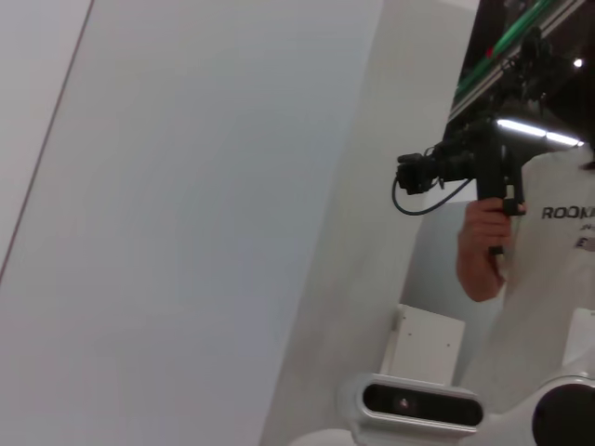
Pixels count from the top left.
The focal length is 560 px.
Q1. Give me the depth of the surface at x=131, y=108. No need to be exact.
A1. approximately 753 millimetres

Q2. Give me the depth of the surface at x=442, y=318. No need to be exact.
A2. approximately 1765 millimetres

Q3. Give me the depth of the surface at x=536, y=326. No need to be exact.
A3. approximately 988 millimetres

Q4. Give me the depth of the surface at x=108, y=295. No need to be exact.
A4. approximately 744 millimetres

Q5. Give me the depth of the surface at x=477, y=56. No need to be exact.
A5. approximately 4938 millimetres

